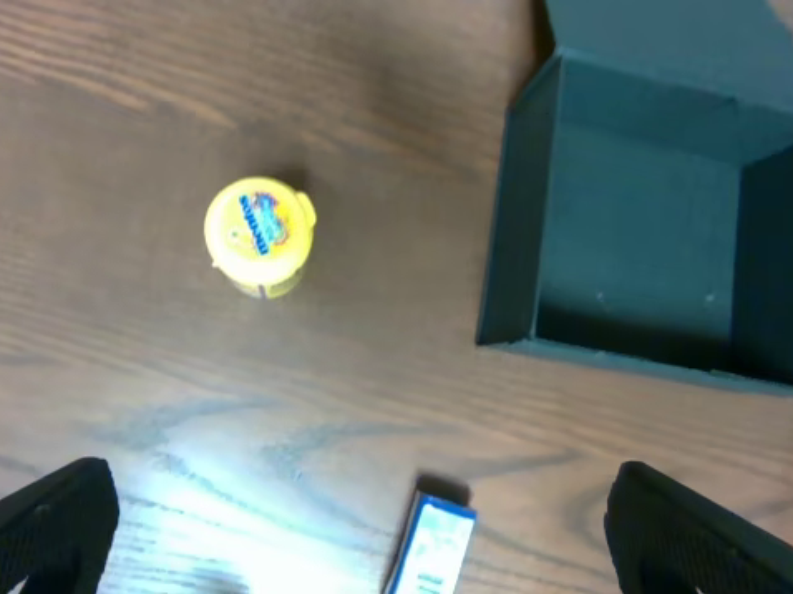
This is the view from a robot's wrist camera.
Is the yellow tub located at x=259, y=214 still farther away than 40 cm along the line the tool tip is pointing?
no
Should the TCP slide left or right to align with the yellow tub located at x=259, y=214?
Left, judging by the image.
